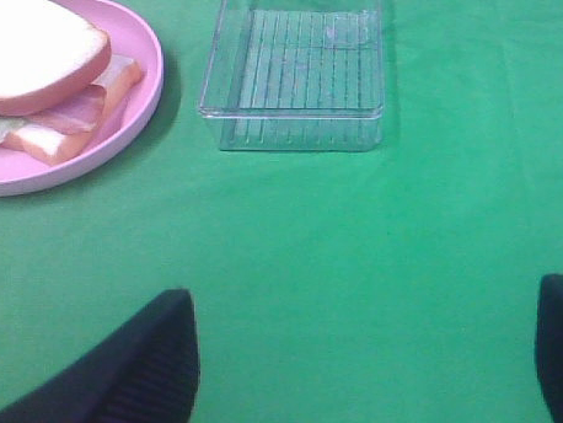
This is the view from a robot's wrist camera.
Input: If we only count the gripper's forward direction, how far is the bread slice at x=33, y=52 from the fingertips (cm)? Number only.
Output: 35.6
Input: Does aligning the hand with the bread slice at x=33, y=52 involve moving right?
Output: no
